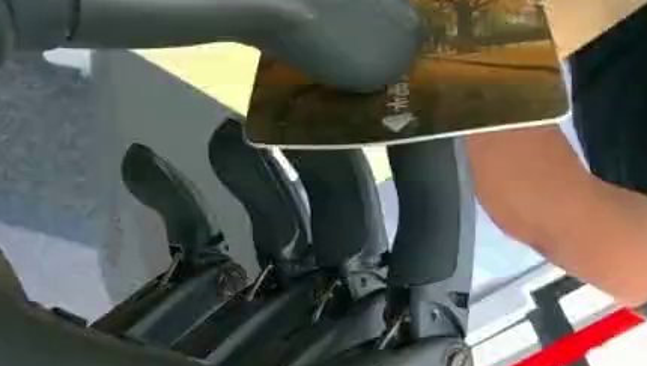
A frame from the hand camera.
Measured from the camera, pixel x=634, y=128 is 24.2 in away.
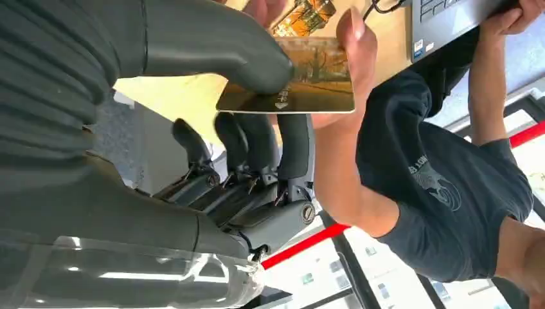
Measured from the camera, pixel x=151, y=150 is 39.1 in away.
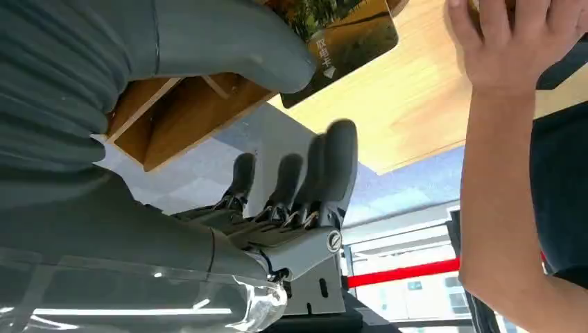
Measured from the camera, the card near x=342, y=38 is 4.5 in away.
